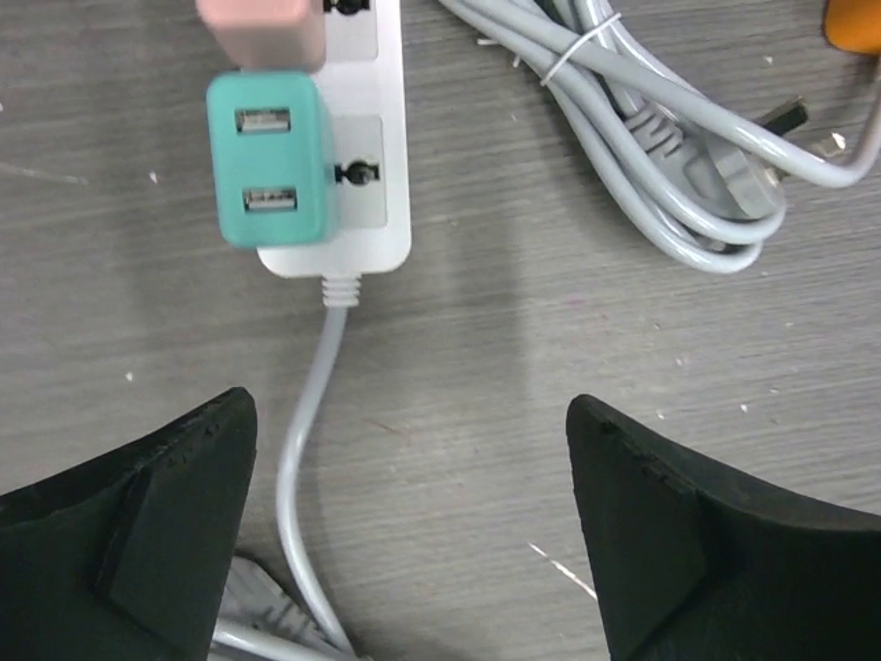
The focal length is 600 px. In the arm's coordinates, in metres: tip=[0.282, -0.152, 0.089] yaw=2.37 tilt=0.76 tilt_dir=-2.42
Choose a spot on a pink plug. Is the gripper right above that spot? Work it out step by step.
Pink plug: pixel (263, 28)
Spot straight below the gripper: (397, 358)
Error right in the picture: about -0.034 m
Error up in the picture: about 0.088 m
Picture right, in the arm's axes = (cos(yaw), sin(yaw)) = (cos(2.37), sin(2.37)) = (-0.717, 0.697)
Picture up, in the arm's axes = (-sin(yaw), cos(yaw)) = (-0.697, -0.717)
Move = error right * picture right + error up * picture up = -0.034 * (-0.717, 0.697) + 0.088 * (-0.697, -0.717) = (-0.037, -0.087) m
Goal = tip + move = (0.282, -0.152) + (-0.037, -0.087) = (0.245, -0.239) m
Distance to move = sqrt((-0.037)^2 + (-0.087)^2) = 0.095 m
Lined up (within 0.02 m)? 0.095 >= 0.02, so no
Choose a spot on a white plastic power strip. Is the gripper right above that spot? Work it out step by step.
White plastic power strip: pixel (373, 179)
Spot straight below the gripper: (397, 358)
Error right in the picture: about -0.009 m
Error up in the picture: about 0.061 m
Picture right, in the arm's axes = (cos(yaw), sin(yaw)) = (cos(2.37), sin(2.37)) = (-0.717, 0.697)
Picture up, in the arm's axes = (-sin(yaw), cos(yaw)) = (-0.697, -0.717)
Move = error right * picture right + error up * picture up = -0.009 * (-0.717, 0.697) + 0.061 * (-0.697, -0.717) = (-0.036, -0.050) m
Goal = tip + move = (0.282, -0.152) + (-0.036, -0.050) = (0.246, -0.202) m
Distance to move = sqrt((-0.036)^2 + (-0.050)^2) = 0.062 m
Lined up (within 0.02 m)? 0.062 >= 0.02, so no
